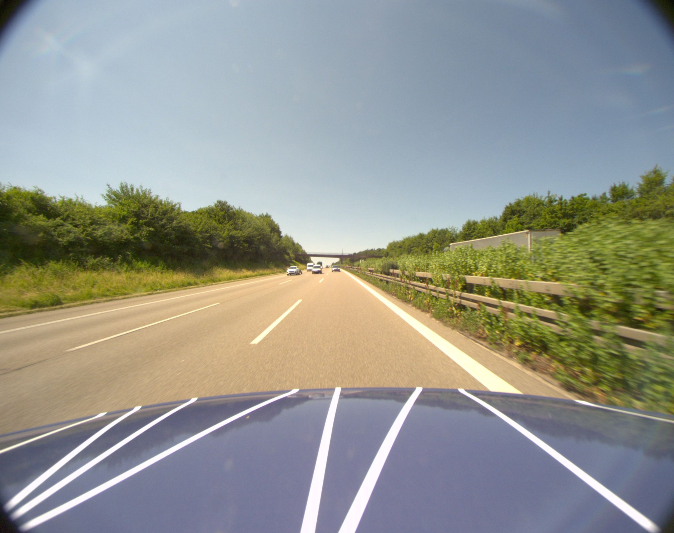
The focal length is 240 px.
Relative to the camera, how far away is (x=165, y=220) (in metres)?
27.1

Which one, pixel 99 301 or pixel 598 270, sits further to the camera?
pixel 99 301

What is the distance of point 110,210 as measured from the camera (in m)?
24.0

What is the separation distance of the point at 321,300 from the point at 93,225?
931 inches

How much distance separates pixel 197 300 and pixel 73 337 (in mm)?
6945

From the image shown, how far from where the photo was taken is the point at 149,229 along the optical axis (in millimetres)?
25298

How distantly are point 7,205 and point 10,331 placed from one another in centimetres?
1440

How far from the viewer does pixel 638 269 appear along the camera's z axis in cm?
270

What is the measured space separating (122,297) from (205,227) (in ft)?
79.8

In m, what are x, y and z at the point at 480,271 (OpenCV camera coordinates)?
(3.93, 0.15, 6.51)

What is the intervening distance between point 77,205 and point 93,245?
4.99 meters

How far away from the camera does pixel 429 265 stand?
10.2 m

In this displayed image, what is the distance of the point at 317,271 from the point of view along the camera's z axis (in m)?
46.1

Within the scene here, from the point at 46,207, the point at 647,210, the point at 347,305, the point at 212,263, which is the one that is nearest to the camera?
the point at 347,305

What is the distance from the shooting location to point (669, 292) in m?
2.42

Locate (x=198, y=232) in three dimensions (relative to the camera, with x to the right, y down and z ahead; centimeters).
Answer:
(-2082, -506, 3611)

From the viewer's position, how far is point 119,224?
23.9 m

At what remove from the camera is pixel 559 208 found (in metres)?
30.0

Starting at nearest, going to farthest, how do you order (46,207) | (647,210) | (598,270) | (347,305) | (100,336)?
(598,270)
(100,336)
(347,305)
(46,207)
(647,210)

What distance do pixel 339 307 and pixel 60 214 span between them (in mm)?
24293

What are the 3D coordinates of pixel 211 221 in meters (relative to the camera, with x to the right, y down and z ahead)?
(-20.81, -7.37, 39.94)

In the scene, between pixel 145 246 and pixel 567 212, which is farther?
pixel 567 212

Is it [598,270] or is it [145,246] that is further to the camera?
[145,246]
